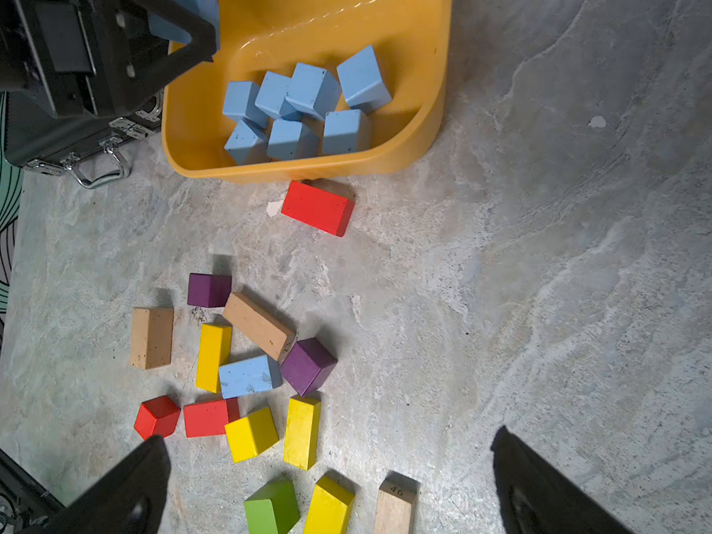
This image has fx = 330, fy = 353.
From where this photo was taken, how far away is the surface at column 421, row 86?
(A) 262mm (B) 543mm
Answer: (A) 262mm
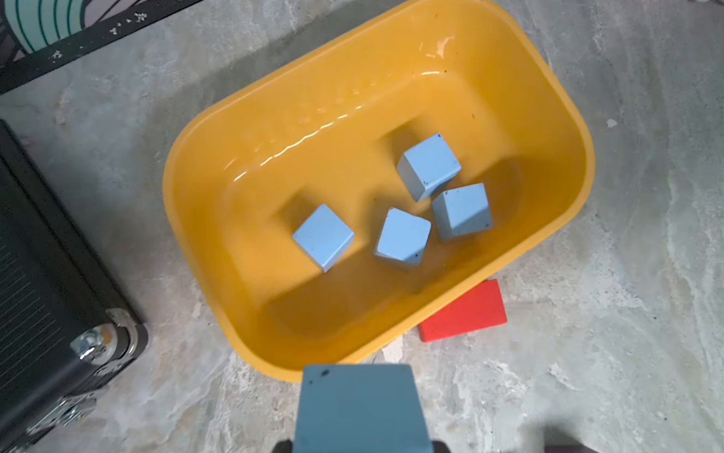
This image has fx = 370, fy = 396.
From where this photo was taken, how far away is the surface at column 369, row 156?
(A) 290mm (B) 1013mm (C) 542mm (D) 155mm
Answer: (A) 290mm
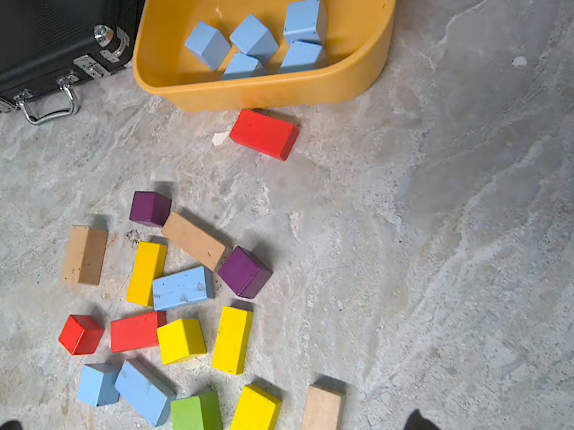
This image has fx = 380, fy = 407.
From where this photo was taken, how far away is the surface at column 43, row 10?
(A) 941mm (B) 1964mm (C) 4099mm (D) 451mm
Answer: (D) 451mm
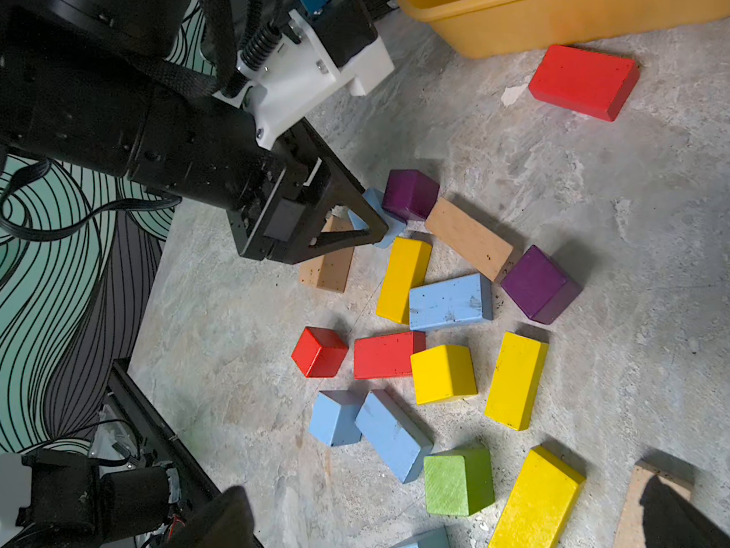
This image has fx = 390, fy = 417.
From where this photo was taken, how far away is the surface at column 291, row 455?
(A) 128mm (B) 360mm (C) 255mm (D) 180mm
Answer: (B) 360mm
